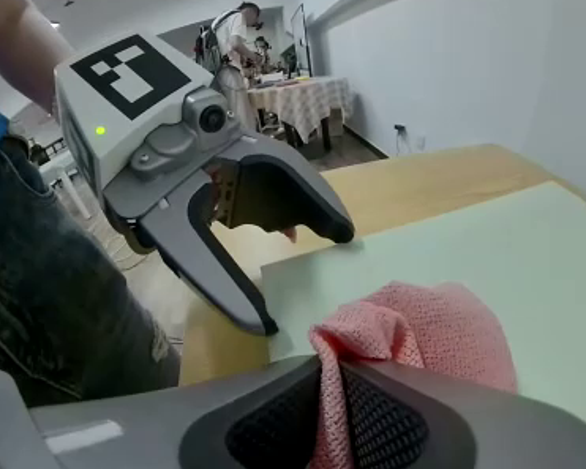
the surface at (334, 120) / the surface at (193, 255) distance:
297.1 cm.
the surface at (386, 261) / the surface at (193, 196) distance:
12.6 cm.
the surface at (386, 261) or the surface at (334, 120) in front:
The surface at (386, 261).
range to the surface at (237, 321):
11.3 cm.
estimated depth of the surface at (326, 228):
17.5 cm.
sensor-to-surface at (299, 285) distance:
15.3 cm.
